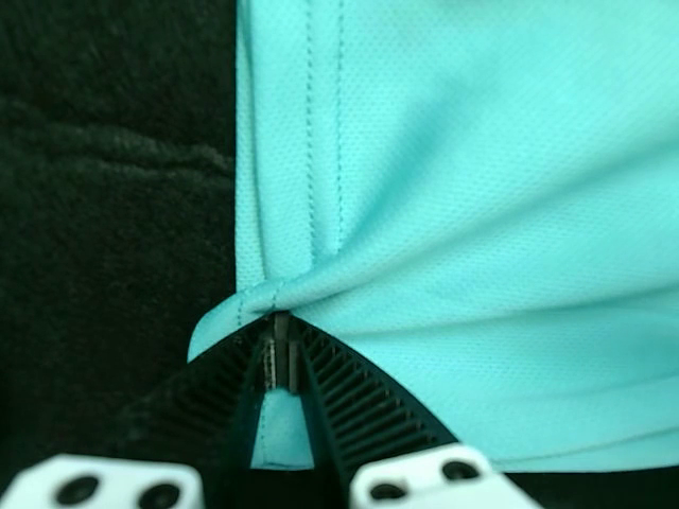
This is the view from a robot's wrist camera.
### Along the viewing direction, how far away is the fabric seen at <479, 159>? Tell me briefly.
11.3 centimetres, roughly.

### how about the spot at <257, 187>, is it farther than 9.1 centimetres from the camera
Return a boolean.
True

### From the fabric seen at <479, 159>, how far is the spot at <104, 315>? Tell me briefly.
Approximately 11.3 centimetres.

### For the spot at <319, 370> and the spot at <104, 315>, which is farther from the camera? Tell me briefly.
I'd go with the spot at <104, 315>.

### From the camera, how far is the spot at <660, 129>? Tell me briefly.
About 11.8 centimetres from the camera.

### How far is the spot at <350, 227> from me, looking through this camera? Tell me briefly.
It's about 12.0 centimetres away.

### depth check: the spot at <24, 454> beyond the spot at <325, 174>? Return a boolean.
True

